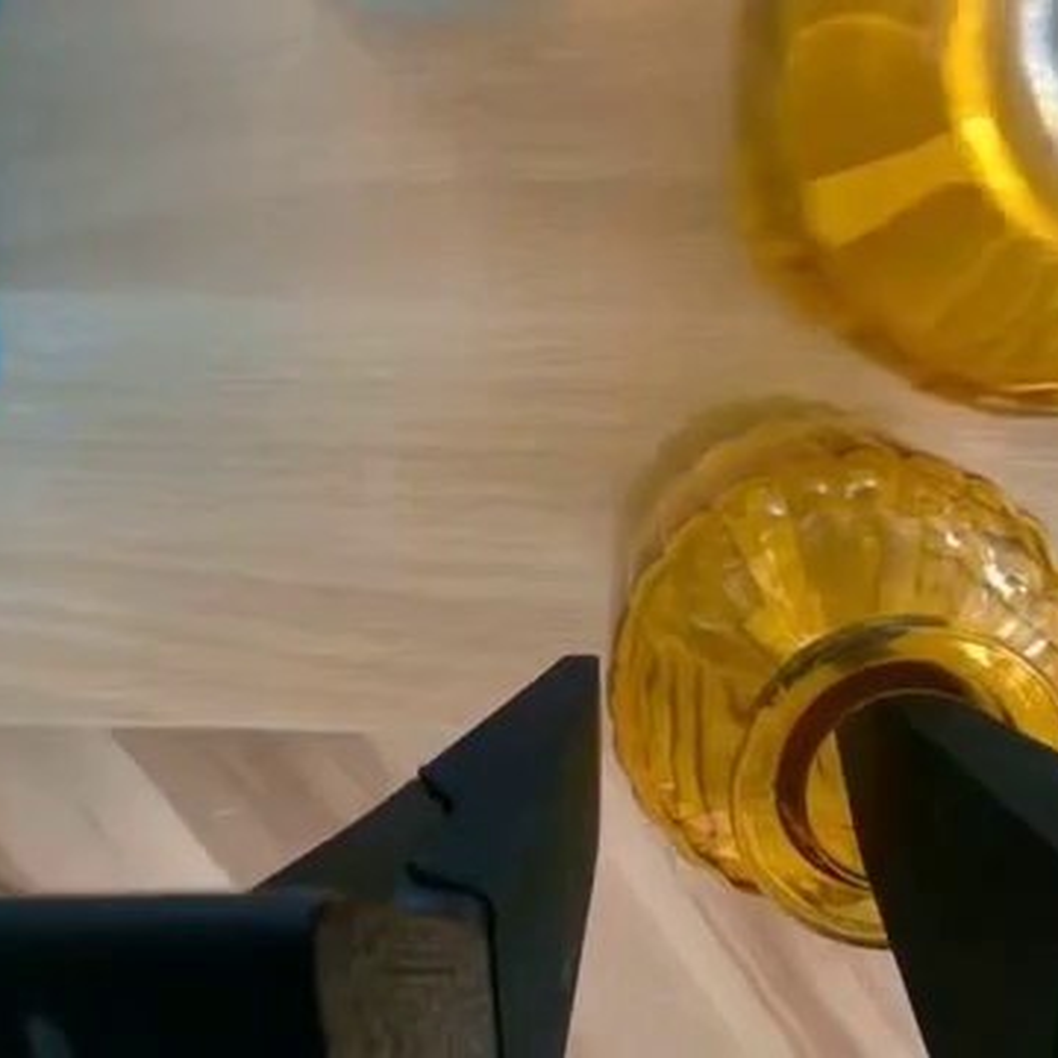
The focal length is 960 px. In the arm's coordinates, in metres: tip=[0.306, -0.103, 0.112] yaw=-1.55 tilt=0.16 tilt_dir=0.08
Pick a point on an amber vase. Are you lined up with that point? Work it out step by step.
Amber vase: at (847, 692)
Spot straight below the gripper: (741, 693)
Offset right in the picture ≈ 0.011 m
Offset up in the picture ≈ 0.003 m
Picture right, in the arm's axes = (cos(yaw), sin(yaw)) = (cos(-1.55), sin(-1.55)) = (0.021, -1.000)
Picture up, in the arm's axes = (-sin(yaw), cos(yaw)) = (1.000, 0.021)
Move = offset right * picture right + offset up * picture up = 0.011 * (0.021, -1.000) + 0.003 * (1.000, 0.021) = (0.003, -0.011) m
Goal = tip + move = (0.306, -0.103) + (0.003, -0.011) = (0.309, -0.114) m
Distance to move = sqrt(0.003^2 + (-0.011)^2) = 0.011 m
Lined up (within 0.02 m)? 0.011 < 0.02, so yes
